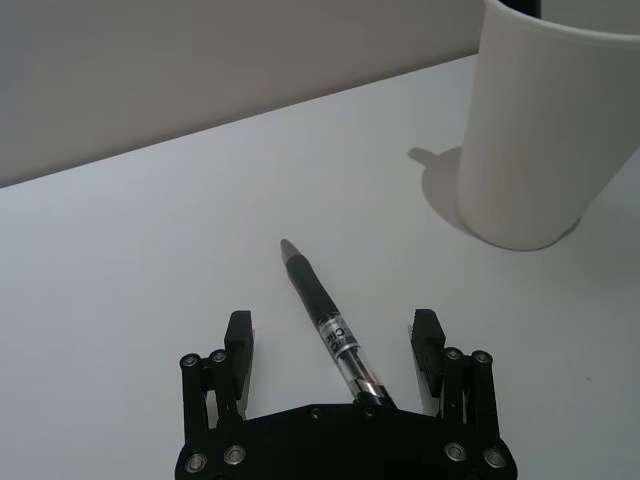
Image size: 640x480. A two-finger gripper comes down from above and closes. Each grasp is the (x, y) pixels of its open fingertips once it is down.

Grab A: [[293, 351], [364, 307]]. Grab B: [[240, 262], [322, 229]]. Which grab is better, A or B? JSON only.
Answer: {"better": "A", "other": "off_balance"}

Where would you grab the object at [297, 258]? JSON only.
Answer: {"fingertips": [[287, 327], [353, 298]]}

